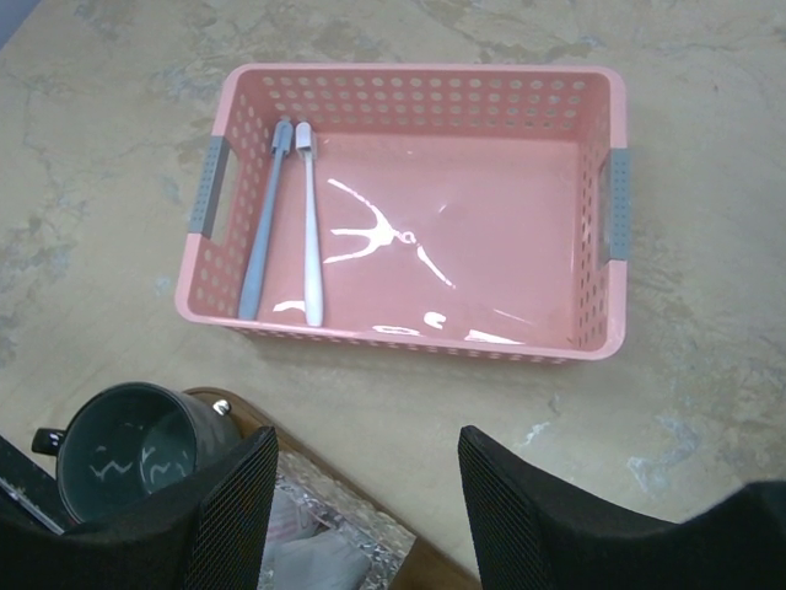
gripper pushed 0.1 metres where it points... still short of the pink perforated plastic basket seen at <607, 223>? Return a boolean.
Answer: true
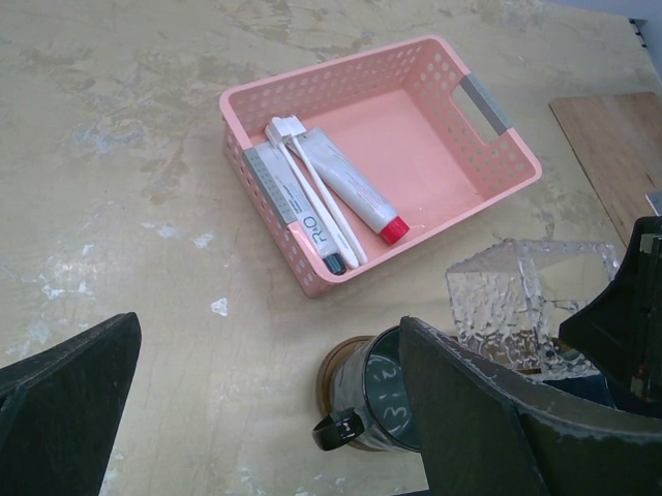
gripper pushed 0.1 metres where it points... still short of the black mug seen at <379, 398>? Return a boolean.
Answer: false
